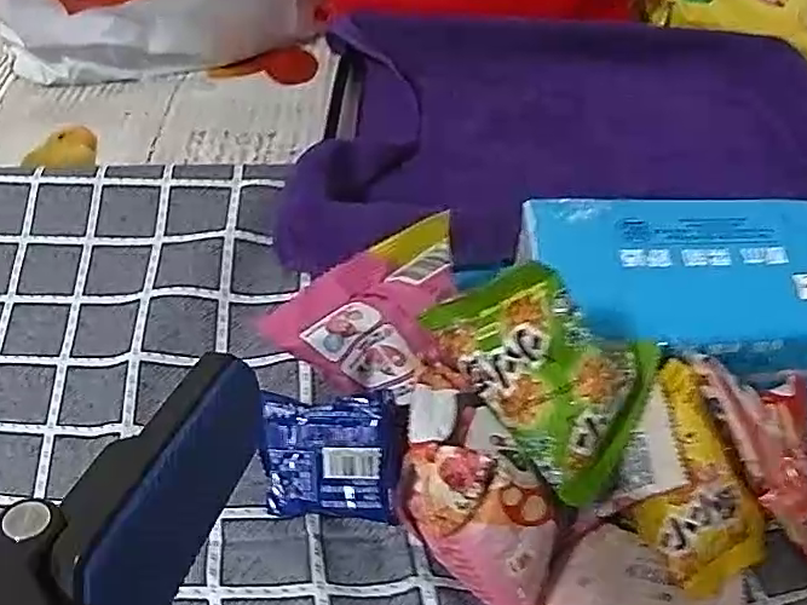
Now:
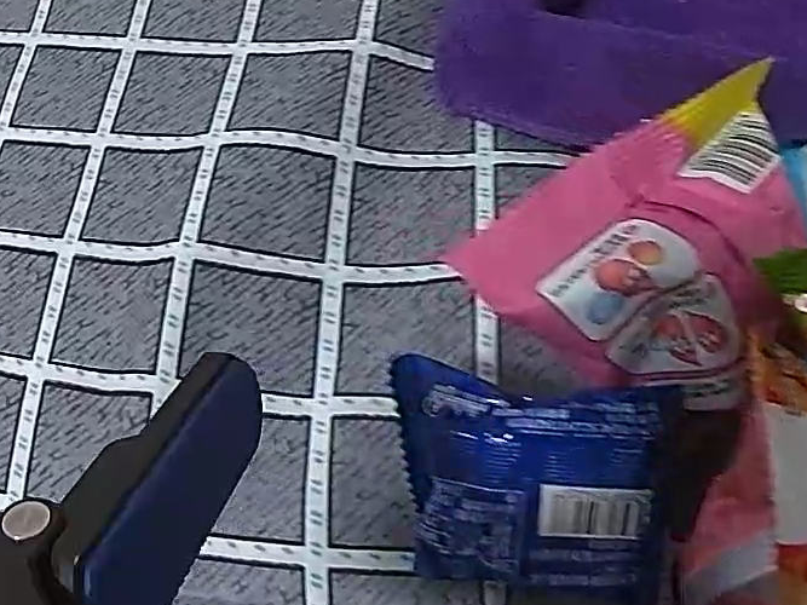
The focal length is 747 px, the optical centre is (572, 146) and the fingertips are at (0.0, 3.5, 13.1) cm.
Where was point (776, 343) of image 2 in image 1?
[436, 359]
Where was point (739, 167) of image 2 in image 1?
[419, 273]
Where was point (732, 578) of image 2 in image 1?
[409, 480]
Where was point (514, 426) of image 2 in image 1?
[306, 417]
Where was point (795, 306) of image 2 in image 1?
[436, 337]
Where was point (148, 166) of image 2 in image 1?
[107, 313]
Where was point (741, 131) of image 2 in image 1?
[430, 254]
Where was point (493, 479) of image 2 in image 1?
[296, 446]
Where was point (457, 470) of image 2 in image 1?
[278, 444]
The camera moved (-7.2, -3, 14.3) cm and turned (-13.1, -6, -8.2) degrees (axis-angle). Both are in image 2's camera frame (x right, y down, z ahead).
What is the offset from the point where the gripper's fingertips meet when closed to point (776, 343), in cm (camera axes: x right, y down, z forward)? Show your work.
Same point in image 1: (436, 359)
Lens distortion: too large to triangulate
Estimated depth: about 14.6 cm
Right of the camera: about 4.2 cm
Down from the camera: about 4.0 cm
Offset = (right, down, depth) - fingertips = (4.2, 4.0, 14.6) - (0.0, 3.5, 13.1) = (4.2, 0.5, 1.5) cm
Between the fingers? maybe
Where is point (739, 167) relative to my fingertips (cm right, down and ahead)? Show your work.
Same point in image 1: (419, 273)
Lens distortion: small
With the camera's turn undone = (419, 273) rotated by (13.1, 6, 8.2) degrees = (496, 84)
Shift in x = 496 - 739 = -243 px
Pixels from centre = 496 - 572 = -76 px
Depth = (focal length * move right - pixels from centre * move ahead) / shift = (747 * (-7.2) - (-76) * 14.3) / (-243) = (-5378.4 - (-1086.8)) / (-243) = -4291.6 / (-243) = 17.7 cm
Right of the camera = (x - centre x) * depth / focal length = (739 - 572) * 17.7 / 747 = 4.0 cm
Down from the camera = (y - centre y) * depth / focal length = (167 - 146) * 17.7 / 747 = 0.5 cm
Offset = (right, down, depth) - fingertips = (4.0, 0.5, 17.7) - (0.0, 3.5, 13.1) = (4.0, -3.0, 4.6) cm
Between the fingers? no
